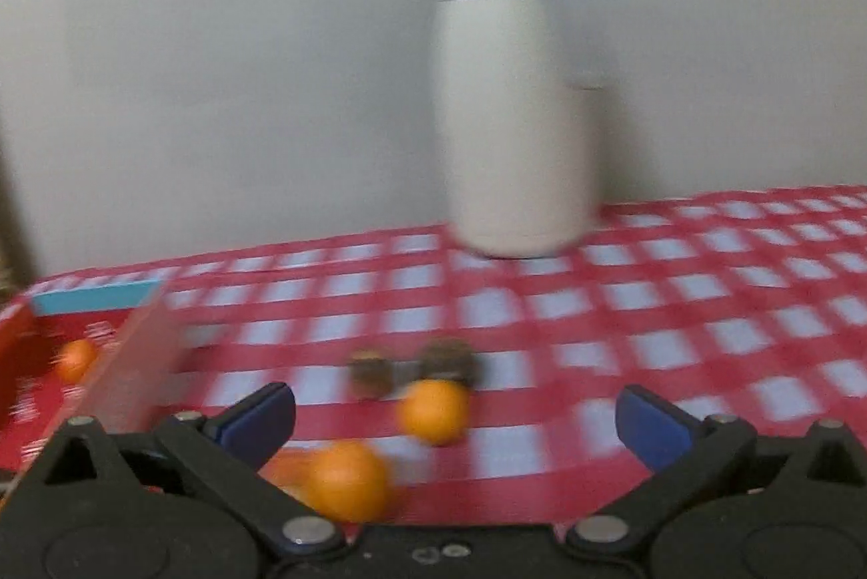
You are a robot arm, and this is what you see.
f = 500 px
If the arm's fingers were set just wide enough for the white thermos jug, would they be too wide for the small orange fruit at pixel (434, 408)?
Yes.
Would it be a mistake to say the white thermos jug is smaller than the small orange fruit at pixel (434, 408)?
Yes.
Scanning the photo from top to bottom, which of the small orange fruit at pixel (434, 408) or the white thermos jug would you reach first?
The white thermos jug.
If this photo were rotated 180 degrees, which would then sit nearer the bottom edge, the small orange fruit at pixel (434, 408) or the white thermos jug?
The white thermos jug.
